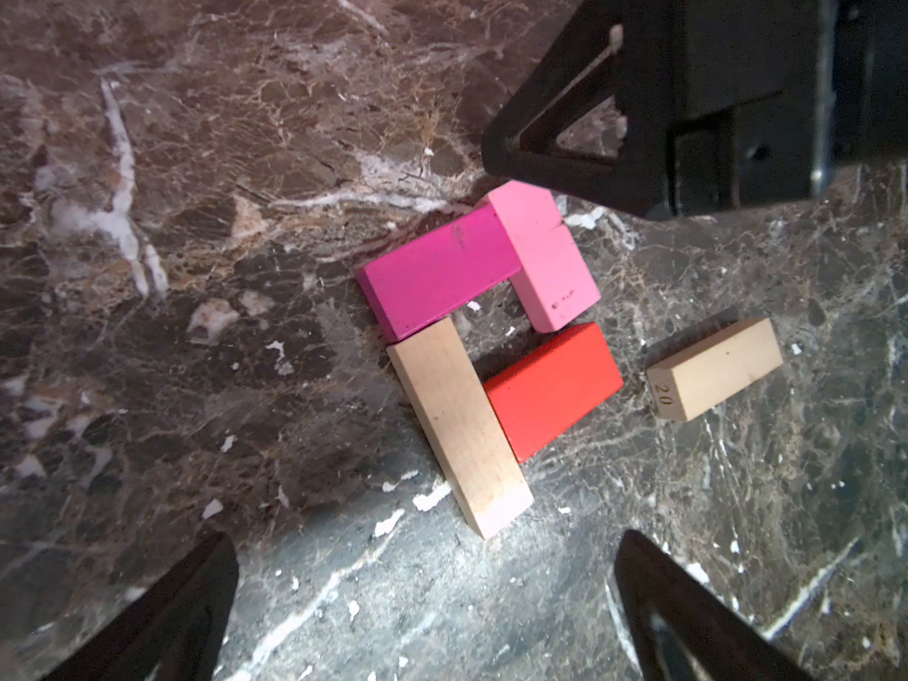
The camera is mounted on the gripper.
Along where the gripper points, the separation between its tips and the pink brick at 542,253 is 0.097m.
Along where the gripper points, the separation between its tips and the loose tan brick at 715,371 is 0.097m.
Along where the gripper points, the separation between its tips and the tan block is 0.052m.
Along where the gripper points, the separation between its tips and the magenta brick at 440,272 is 0.080m.
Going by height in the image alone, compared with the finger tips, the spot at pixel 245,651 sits lower.
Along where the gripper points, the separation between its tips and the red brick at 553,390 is 0.069m.
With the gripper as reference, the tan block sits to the right.
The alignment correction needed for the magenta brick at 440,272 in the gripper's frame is 0.007m right and 0.039m up.
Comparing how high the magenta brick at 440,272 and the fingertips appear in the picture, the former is higher.
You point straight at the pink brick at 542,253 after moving 0.050m right and 0.041m up.
